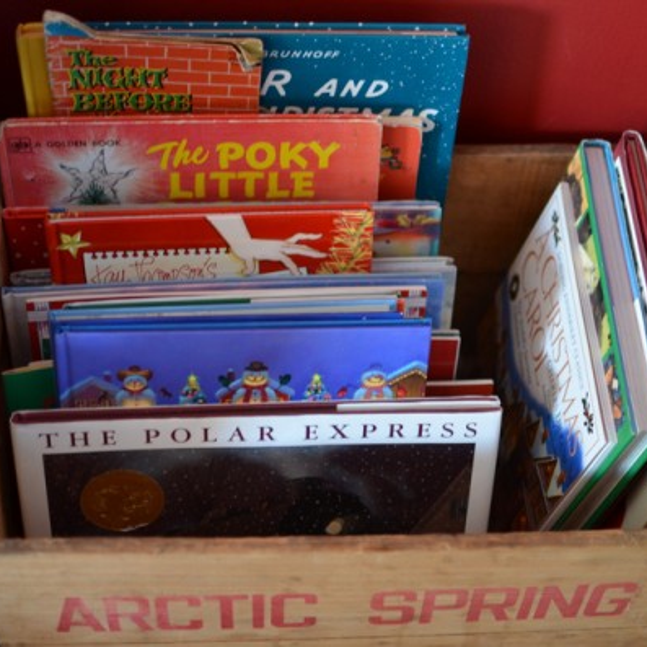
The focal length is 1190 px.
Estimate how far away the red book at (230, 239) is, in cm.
105.6
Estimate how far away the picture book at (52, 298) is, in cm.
103.6
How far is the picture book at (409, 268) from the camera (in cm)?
109.0
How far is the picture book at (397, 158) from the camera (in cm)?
110.6
